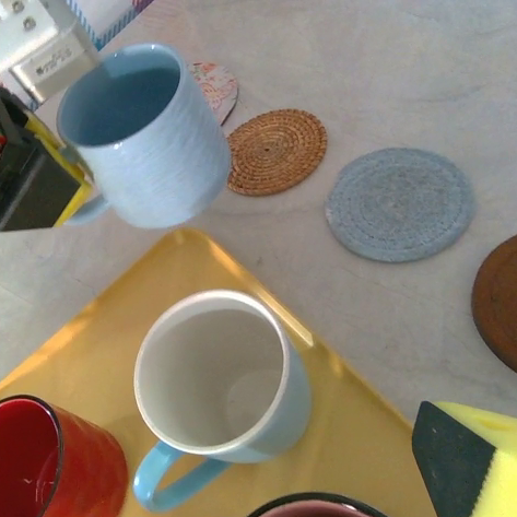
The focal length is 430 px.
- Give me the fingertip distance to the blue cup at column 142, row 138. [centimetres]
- 19.3 cm.
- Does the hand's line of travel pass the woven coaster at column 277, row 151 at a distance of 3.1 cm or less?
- No.
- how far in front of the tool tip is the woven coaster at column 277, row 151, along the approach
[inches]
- 13.7 in.
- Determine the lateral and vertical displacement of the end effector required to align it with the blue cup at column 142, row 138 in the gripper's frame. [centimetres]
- Left by 3.4 cm and up by 2.8 cm.
